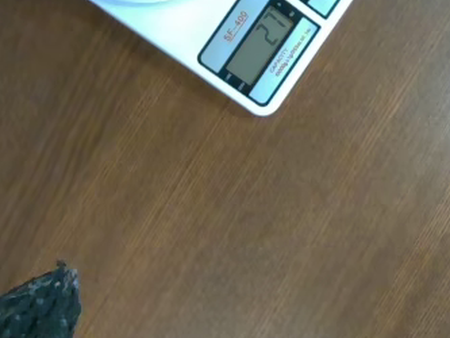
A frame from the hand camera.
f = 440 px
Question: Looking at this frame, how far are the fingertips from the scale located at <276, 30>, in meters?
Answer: Roughly 0.23m.

